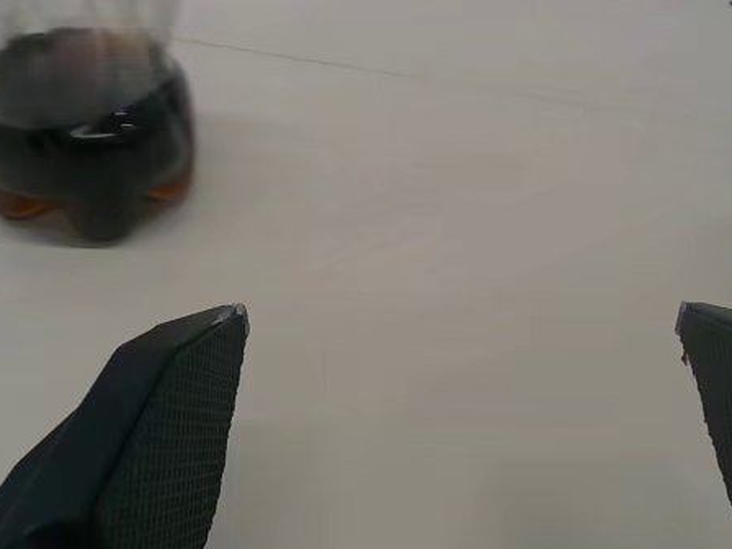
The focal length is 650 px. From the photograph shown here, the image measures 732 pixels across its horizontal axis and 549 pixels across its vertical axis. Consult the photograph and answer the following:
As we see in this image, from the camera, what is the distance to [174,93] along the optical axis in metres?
0.18

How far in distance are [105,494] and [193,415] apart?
0.066ft

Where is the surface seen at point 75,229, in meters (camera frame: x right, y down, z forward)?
(-0.080, -0.013, 0.183)

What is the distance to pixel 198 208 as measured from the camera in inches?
8.00

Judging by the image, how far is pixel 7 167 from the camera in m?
0.17

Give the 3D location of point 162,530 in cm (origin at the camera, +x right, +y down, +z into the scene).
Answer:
(-2.2, 2.7, 7.0)

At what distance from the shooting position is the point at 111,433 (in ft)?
0.21

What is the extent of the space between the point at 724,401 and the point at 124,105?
0.504ft

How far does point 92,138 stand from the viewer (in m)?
0.17

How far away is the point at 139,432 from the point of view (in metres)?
0.07

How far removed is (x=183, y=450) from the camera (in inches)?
3.01

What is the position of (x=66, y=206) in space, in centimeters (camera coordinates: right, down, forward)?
(-8.0, -1.8, 17.6)

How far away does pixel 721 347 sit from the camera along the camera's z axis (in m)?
0.09

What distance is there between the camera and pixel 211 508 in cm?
8.6

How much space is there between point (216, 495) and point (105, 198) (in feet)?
0.37
